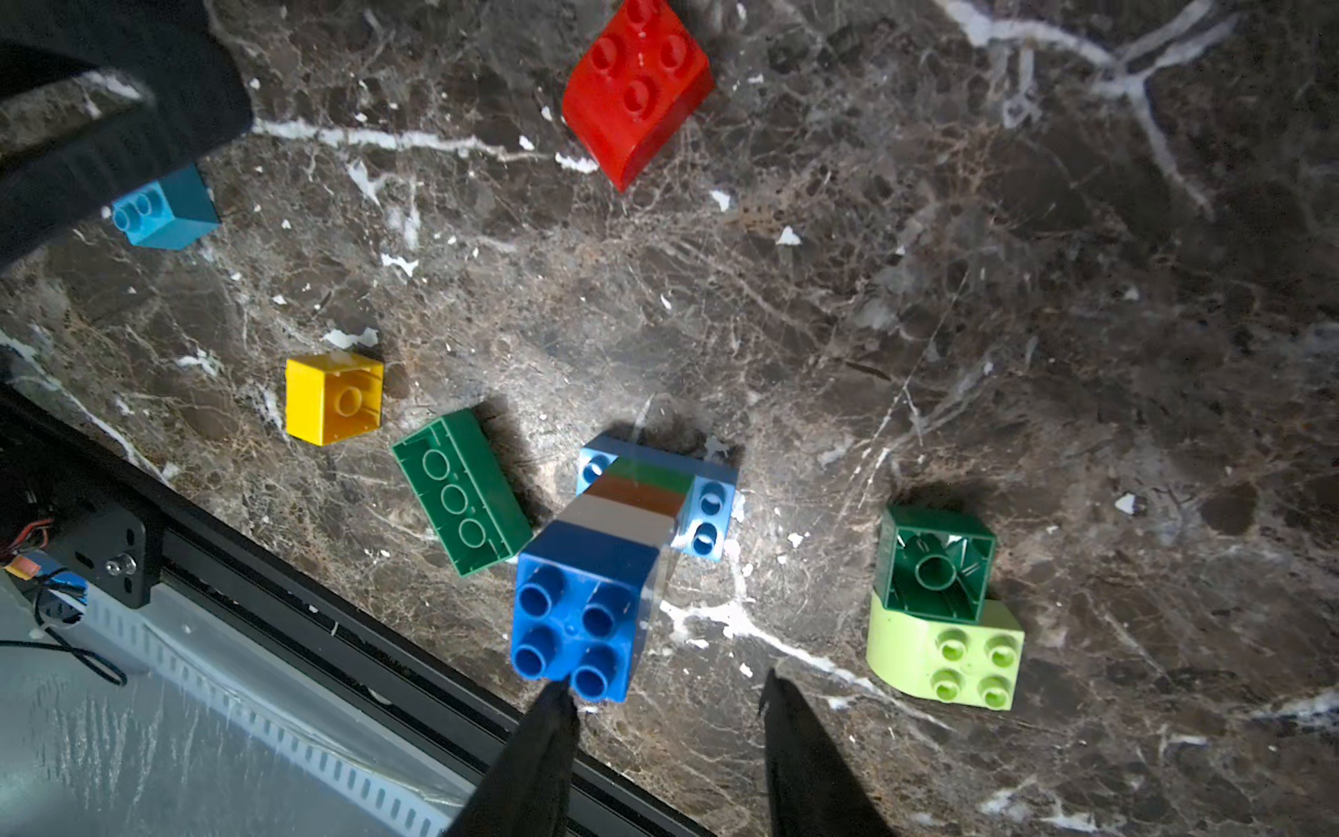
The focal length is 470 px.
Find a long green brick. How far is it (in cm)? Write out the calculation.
Pixel: (448, 463)
Endpoints: (429, 424), (498, 561)
Span in pixels = √((498 − 429)² + (561 − 424)²) = 153 px
Physical span ≈ 6.5 cm
Depth = focal length × physical span ÷ span in pixels = 470 × 6.5 ÷ 153 = 20.0 cm
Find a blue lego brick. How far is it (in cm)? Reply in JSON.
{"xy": [164, 213], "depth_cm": 20.8}
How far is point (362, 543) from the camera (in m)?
0.252
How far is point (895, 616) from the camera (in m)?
0.180
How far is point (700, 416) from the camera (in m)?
0.195
